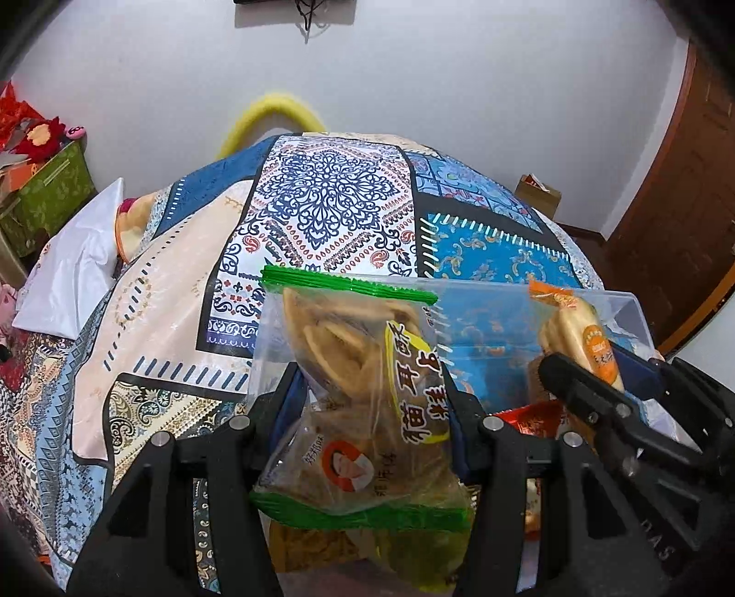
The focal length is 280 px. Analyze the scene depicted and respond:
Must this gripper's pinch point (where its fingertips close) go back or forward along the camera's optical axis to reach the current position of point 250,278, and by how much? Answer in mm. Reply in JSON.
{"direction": "forward", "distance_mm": 70}

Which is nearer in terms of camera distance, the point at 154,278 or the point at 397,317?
the point at 397,317

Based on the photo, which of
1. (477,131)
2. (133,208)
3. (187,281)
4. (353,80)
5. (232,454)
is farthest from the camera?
(477,131)

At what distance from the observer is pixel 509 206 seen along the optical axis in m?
0.33

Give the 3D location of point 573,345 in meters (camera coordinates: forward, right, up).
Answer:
(0.100, 0.091, -0.021)

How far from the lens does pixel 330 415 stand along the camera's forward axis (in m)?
0.08

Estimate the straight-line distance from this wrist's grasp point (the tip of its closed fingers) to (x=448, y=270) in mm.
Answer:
143

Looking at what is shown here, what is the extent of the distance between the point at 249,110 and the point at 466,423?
112.6 cm

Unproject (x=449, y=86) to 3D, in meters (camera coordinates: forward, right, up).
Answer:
(0.827, 0.307, 0.804)

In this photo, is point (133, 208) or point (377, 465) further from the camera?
point (133, 208)

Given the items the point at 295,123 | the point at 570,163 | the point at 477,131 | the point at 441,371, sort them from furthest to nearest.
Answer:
the point at 570,163 > the point at 477,131 > the point at 295,123 > the point at 441,371

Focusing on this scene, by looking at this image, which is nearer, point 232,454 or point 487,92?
point 232,454

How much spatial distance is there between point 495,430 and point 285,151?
32.9 centimetres

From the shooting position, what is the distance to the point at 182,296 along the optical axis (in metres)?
0.18

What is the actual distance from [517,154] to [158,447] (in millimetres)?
1452

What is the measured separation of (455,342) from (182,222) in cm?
32.4

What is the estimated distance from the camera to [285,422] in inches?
3.12

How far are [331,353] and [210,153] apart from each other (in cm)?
120.2

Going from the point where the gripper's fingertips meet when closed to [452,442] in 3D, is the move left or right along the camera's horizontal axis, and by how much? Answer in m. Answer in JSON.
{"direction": "right", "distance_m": 0.026}

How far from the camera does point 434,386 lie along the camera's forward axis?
87 mm

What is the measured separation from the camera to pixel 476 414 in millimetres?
81

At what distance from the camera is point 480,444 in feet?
0.23

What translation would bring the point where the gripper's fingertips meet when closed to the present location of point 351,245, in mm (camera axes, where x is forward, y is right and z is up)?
(107, -14, 79)

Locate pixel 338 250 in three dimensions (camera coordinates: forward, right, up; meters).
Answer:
(0.235, -0.025, 0.039)

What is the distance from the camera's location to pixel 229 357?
18.0cm

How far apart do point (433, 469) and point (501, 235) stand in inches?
10.60

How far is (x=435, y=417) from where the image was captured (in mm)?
81
